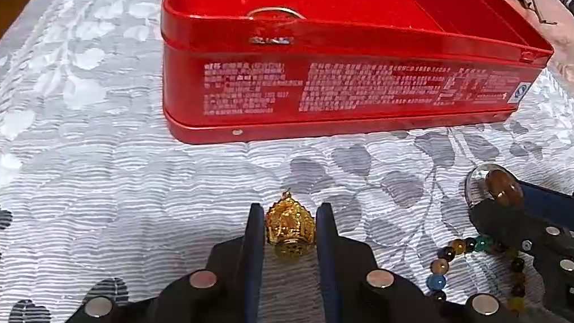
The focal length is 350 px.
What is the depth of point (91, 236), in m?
0.118
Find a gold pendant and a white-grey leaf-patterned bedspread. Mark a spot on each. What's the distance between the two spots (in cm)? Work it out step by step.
Gold pendant: at (288, 229), depth ≈ 12.8 cm
White-grey leaf-patterned bedspread: at (63, 168), depth ≈ 13.5 cm
Offset in the image plane ≈ 10.6 cm
Depth offset = 13.5 − 12.8 = 0.7 cm
Total distance = √(offset in the image plane² + depth offset²) = √(10.6² + 0.7²) = 10.6 cm
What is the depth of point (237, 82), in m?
0.140
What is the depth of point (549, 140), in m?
0.225
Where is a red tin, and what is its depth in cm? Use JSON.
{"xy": [346, 90], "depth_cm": 15.9}
